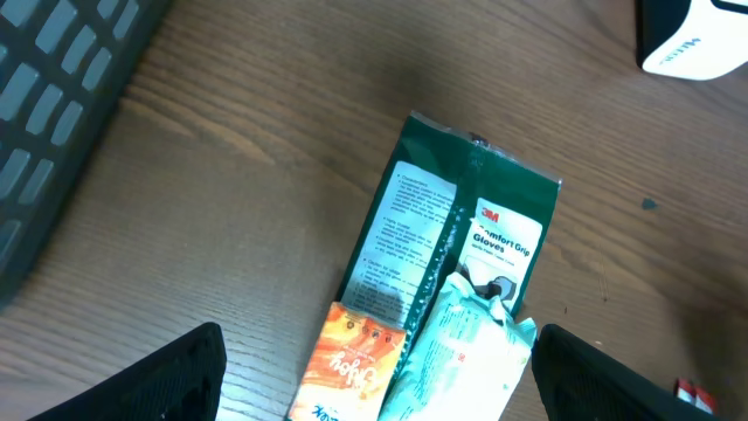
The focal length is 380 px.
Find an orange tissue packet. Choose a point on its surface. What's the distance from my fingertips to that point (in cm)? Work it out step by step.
Where the fingertips would meet: at (372, 345), depth ~ 9.5 cm
Orange tissue packet: at (348, 372), depth ~ 23.2 cm
Forward = object depth - fingertip depth = 23.2 - 9.5 = 13.7 cm
Right of the fingertips ~ -1.6 cm
Down from the fingertips ~ 6.5 cm
Straight-line distance = sqrt(forward**2 + right**2 + down**2) = sqrt(13.7**2 + (-1.6)**2 + 6.5**2) = 15.2 cm
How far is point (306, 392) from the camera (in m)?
0.232
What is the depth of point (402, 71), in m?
0.310
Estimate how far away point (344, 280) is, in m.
0.276
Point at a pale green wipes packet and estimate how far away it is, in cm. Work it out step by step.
Position in the image: (469, 358)
Edge pixels: (415, 345), (512, 392)
Span in pixels = sqrt((512 - 415)**2 + (392 - 345)**2) = 108 px
True span ~ 7.2 cm
Depth = focal length * true span / span in pixels = 380 * 7.2 / 108 = 25.3 cm
